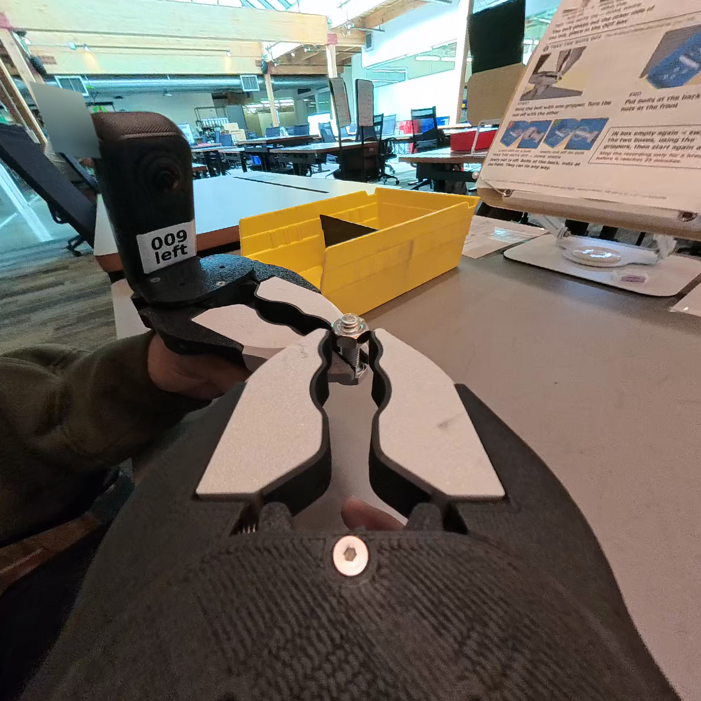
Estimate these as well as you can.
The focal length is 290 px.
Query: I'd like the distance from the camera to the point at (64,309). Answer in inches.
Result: approximately 85.0 in
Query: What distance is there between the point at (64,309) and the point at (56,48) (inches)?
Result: approximately 207.5 in
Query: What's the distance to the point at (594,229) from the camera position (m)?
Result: approximately 2.088 m
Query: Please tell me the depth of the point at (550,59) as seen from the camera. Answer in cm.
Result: approximately 38.8 cm
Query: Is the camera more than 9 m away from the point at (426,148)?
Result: no
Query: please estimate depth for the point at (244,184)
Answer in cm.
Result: approximately 118.5 cm
